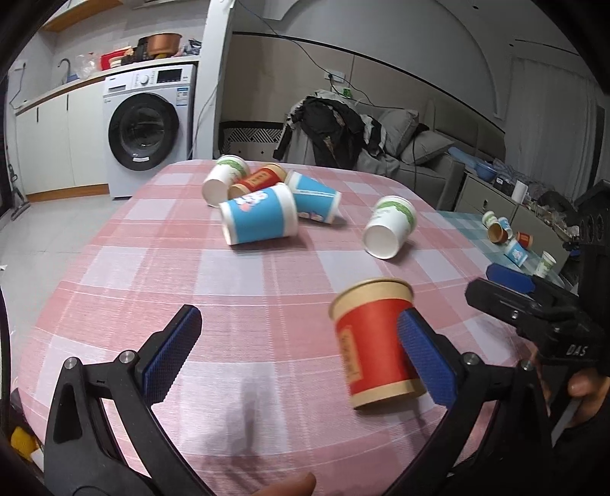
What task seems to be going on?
Picking up paper cups
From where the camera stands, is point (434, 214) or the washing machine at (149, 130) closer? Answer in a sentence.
Point (434, 214) and the washing machine at (149, 130) differ in depth, and the closer of them is point (434, 214).
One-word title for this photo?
Cups
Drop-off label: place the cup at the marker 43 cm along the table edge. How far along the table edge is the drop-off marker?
The drop-off marker is 43 cm along the table edge.
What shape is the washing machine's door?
Round
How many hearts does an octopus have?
Three hearts
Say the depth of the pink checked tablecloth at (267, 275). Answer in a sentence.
The distance between the lens and the pink checked tablecloth at (267, 275) is 0.264 m.
